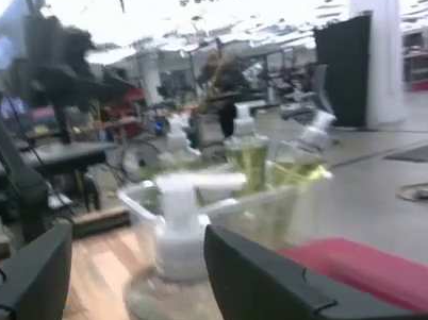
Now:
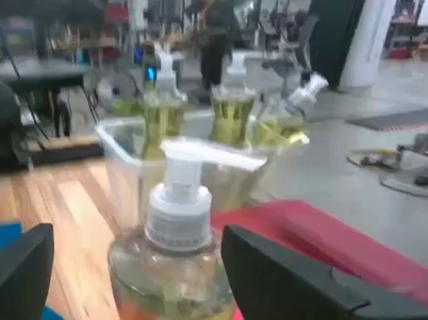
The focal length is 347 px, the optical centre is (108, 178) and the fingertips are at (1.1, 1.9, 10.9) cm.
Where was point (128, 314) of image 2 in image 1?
out of view
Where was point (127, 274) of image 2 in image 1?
[145, 311]
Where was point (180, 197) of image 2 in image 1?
[181, 227]
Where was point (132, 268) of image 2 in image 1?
[150, 305]
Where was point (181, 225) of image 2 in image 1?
[186, 252]
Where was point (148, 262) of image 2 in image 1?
[163, 295]
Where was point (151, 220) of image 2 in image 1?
[159, 253]
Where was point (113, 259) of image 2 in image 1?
[131, 300]
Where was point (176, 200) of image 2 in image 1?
[177, 230]
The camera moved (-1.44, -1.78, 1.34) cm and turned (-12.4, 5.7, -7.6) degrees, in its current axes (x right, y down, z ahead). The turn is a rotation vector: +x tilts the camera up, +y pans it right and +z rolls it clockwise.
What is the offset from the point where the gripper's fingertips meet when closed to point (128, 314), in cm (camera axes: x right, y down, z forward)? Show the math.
Same point in image 1: out of view, so can't triangulate
Estimated depth ≈ 16.1 cm
Right of the camera = (x - centre x) × depth / focal length = (128 - 108) × 16.1 / 347 = 0.9 cm
Down from the camera = (y - centre y) × depth / focal length = (314 - 178) × 16.1 / 347 = 6.3 cm
Offset = (right, down, depth) - fingertips = (0.9, 6.3, 16.1) - (1.1, 1.9, 10.9) = (-0.2, 4.4, 5.2) cm
Between the fingers? no
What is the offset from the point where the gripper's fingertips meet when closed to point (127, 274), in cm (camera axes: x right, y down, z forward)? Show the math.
Same point in image 1: (145, 311)
Lens distortion: small
With the camera's turn undone = (145, 311) rotated by (12.4, -5.7, 7.6) degrees = (97, 231)
Disparity in y = 231 - 274 = -43 px
Pixels from centre = 231 - 178 = 53 px
Depth = (focal length × move down - pixels from centre × move ahead) / disparity = (347 × (-1.78) - 53 × 1.34) / (-43) = (-617.66 - 71.02) / (-43) = -688.68 / (-43) = 16.0 cm
Right of the camera = (x - centre x) × depth / focal length = (127 - 108) × 16.0 / 347 = 0.9 cm
Down from the camera = (y - centre y) × depth / focal length = (274 - 178) × 16.0 / 347 = 4.4 cm
Offset = (right, down, depth) - fingertips = (0.9, 4.4, 16.0) - (1.1, 1.9, 10.9) = (-0.2, 2.5, 5.1) cm
Between the fingers? no
